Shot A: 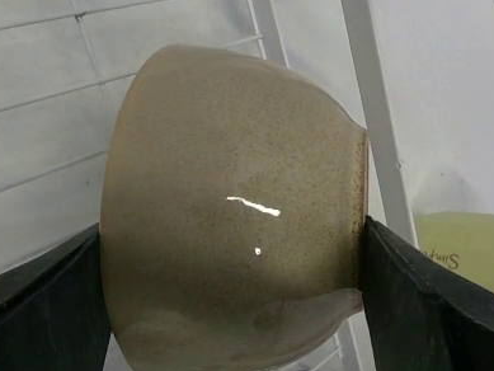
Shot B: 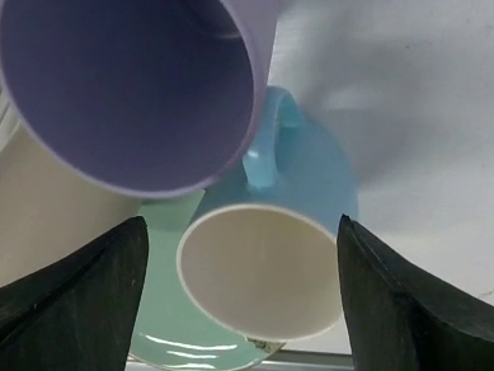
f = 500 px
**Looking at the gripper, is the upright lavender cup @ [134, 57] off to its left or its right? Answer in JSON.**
{"result": "left"}

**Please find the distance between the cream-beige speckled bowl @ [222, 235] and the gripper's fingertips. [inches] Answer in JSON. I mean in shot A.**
{"result_in": 1.1}

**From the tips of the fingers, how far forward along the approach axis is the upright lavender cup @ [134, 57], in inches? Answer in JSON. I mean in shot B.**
{"result_in": 3.6}

